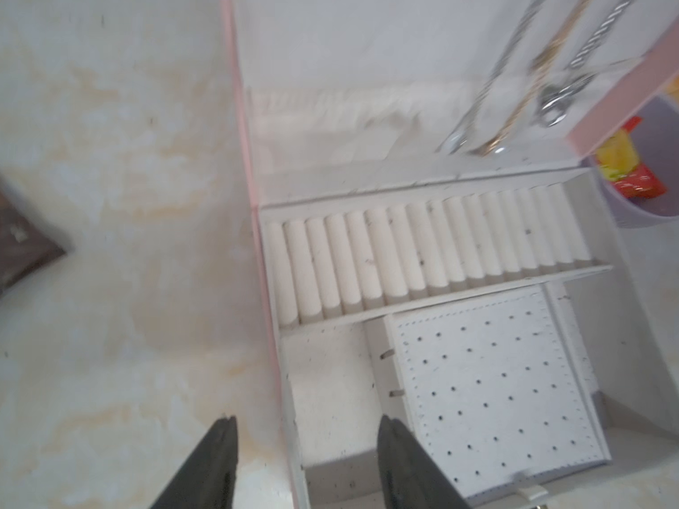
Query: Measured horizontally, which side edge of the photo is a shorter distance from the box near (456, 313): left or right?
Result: right
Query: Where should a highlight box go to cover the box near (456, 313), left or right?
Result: right
